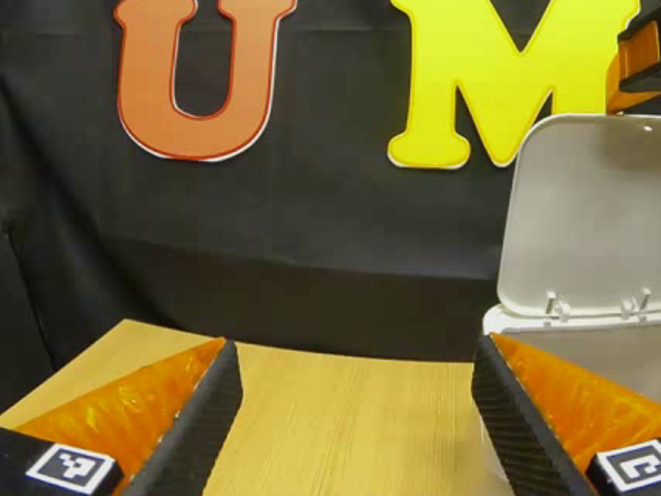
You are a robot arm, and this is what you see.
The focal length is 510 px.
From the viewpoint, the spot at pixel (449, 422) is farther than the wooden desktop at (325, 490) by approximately 111 mm.
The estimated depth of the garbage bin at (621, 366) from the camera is 368 mm.
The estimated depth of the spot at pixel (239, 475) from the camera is 520 mm.
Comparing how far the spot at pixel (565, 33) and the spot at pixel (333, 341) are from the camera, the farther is the spot at pixel (333, 341).
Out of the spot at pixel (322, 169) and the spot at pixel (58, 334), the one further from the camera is the spot at pixel (58, 334).
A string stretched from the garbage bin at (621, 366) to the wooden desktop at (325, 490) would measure 345 mm.
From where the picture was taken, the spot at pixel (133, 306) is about 806 mm away.
